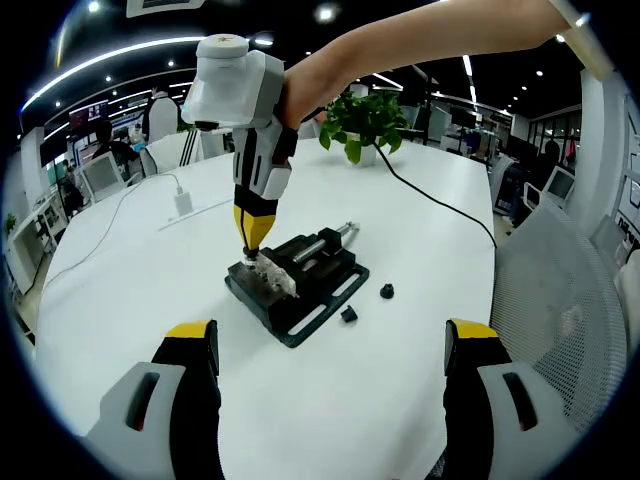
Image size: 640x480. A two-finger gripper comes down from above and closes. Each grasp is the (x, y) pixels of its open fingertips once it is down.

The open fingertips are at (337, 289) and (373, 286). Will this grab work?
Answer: No

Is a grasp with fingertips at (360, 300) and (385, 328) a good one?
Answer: No

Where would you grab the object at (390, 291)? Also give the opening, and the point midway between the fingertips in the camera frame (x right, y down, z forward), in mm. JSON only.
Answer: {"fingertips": [[382, 283], [391, 302]], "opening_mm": 34, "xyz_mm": [76, 75, 257]}

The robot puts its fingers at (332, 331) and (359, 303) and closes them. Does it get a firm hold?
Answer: Yes

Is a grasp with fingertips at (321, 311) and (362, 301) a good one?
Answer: No

